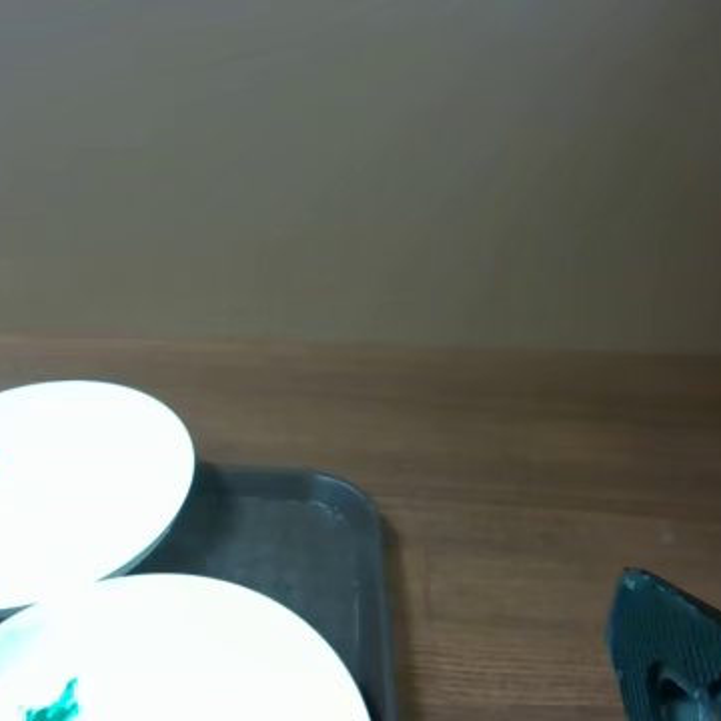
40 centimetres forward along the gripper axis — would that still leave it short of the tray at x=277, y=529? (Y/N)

N

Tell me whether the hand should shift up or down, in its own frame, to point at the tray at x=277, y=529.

Down

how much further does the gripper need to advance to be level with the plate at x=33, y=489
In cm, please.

Roughly 26.1 centimetres

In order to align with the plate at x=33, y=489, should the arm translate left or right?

Left

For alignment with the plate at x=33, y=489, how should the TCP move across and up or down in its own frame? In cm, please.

Left 16.7 centimetres and down 17.2 centimetres

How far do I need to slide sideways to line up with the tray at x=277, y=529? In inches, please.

Left 0.5 inches

